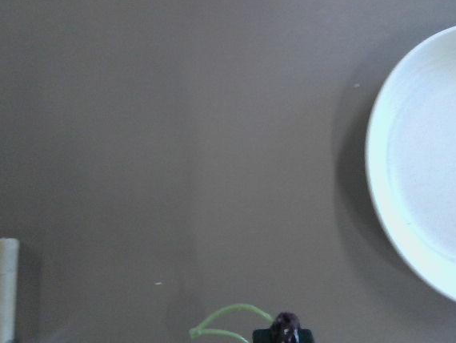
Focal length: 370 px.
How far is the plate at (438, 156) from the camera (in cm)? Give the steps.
Real size ≈ 18.2 cm
Opposite edges: (438, 33), (438, 291)
Size in the image = 291 - 33 = 258 px
Depth = focal length · real size / size in the image = 370 · 18.2 / 258 = 26.1 cm
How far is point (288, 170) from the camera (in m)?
0.275
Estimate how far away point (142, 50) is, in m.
0.274
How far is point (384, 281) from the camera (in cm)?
27.5
